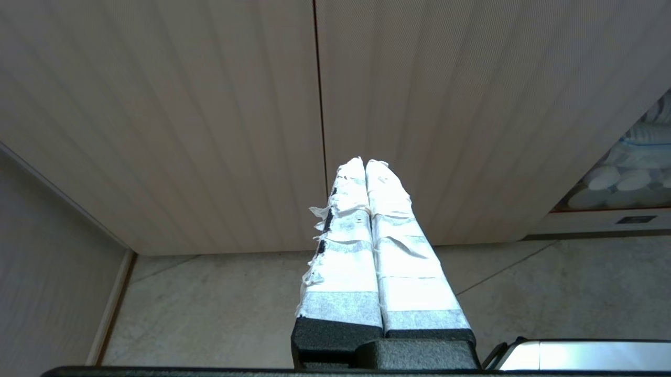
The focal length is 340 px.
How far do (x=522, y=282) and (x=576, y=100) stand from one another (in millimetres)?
478

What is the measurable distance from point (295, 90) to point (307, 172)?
0.505 feet

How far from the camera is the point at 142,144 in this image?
45.5 cm

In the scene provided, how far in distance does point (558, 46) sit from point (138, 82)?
45.3 cm

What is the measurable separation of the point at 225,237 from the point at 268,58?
1.442 ft

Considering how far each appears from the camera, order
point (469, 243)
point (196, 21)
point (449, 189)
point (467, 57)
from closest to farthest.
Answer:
point (196, 21)
point (467, 57)
point (449, 189)
point (469, 243)

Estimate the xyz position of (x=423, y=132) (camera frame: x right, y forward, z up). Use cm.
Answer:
(11.7, 45.7, 8.2)

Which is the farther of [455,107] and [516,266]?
[516,266]

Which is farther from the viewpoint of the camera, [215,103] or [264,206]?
[264,206]

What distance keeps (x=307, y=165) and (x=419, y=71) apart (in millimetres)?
209

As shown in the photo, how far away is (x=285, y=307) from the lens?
0.737 m

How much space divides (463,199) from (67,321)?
2.451 ft

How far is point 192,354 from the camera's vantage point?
0.686 meters

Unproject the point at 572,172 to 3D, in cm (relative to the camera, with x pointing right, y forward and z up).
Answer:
(38.1, 54.7, 3.5)

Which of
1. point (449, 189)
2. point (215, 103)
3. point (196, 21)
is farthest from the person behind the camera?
point (449, 189)

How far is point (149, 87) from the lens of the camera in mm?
378

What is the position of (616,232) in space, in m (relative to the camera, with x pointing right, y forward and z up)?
(0.677, 0.821, -0.093)

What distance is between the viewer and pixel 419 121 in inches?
17.22

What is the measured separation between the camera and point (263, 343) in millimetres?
696

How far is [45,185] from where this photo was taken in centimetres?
56.2

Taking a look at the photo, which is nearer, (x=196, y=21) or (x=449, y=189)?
(x=196, y=21)

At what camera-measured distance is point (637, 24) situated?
338 mm

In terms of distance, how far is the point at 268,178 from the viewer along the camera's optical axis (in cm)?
52.6
